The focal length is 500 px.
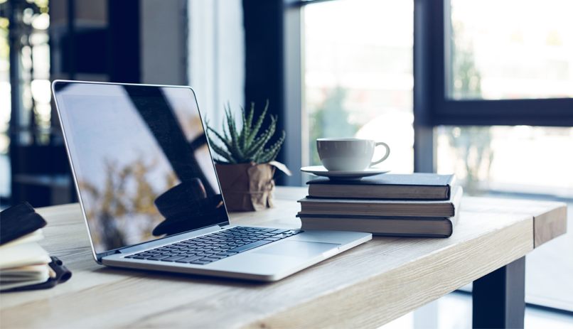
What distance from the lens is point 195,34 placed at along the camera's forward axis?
8.21ft

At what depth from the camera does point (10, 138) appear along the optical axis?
3.87 meters

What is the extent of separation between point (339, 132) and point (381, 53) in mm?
442

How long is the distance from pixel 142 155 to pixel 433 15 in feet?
5.57

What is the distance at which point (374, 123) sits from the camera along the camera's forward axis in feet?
7.71

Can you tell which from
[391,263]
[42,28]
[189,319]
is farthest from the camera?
[42,28]

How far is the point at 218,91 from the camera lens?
2.52m

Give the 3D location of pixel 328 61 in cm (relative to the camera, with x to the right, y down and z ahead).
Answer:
(21, -52, 250)

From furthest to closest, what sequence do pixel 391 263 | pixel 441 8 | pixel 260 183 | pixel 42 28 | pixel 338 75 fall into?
pixel 42 28
pixel 338 75
pixel 441 8
pixel 260 183
pixel 391 263

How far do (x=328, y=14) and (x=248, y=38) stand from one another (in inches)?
17.1

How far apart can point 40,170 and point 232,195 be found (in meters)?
3.03

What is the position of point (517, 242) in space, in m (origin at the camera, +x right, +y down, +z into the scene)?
(0.40, 0.14, 0.86)

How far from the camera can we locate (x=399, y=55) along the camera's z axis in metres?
2.22

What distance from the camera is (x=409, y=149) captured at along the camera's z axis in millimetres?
2195

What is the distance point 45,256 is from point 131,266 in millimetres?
98

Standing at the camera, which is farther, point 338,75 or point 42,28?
point 42,28

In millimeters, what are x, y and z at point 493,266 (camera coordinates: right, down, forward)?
(328, 162, 786)

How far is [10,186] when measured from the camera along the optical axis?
3895mm

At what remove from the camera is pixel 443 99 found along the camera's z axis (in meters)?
2.06

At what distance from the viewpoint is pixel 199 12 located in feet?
8.22

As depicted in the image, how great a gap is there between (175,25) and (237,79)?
0.44 meters

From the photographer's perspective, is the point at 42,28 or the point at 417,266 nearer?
the point at 417,266

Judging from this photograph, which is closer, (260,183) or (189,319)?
(189,319)
